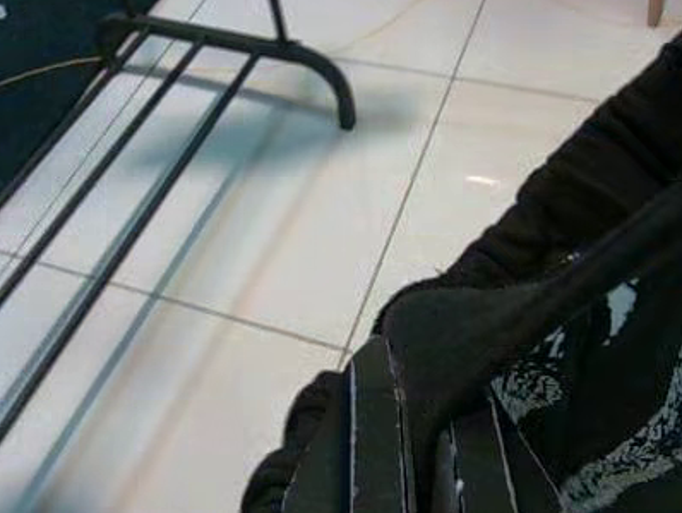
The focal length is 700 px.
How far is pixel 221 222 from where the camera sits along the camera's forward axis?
1.067 meters

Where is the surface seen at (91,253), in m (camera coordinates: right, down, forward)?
(-0.372, -0.005, 1.046)

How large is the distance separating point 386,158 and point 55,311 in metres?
0.550

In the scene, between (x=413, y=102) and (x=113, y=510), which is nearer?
(x=113, y=510)

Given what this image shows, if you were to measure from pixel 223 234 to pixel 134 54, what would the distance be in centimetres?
48.5

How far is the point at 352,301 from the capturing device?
0.966 m

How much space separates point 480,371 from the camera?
8.0cm

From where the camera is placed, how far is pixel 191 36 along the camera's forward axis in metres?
1.138

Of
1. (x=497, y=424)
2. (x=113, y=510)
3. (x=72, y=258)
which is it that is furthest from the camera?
(x=72, y=258)

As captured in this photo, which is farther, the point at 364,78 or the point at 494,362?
the point at 364,78

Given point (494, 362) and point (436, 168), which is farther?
point (436, 168)

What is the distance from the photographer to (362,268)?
39.38 inches

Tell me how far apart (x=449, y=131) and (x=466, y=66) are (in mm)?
174

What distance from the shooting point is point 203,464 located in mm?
841

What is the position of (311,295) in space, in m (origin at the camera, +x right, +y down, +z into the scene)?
(-0.042, 0.055, 0.975)

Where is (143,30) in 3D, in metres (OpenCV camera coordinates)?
(-0.330, -0.378, 1.169)

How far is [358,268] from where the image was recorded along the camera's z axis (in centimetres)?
100.1

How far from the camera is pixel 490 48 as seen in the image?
1.283 meters

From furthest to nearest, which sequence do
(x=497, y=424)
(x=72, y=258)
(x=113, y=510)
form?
(x=72, y=258) > (x=113, y=510) > (x=497, y=424)

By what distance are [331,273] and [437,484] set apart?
3.030ft

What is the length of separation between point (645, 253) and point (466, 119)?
3.721ft

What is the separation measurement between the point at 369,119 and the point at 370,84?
0.289 feet

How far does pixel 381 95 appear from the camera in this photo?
1.221 m
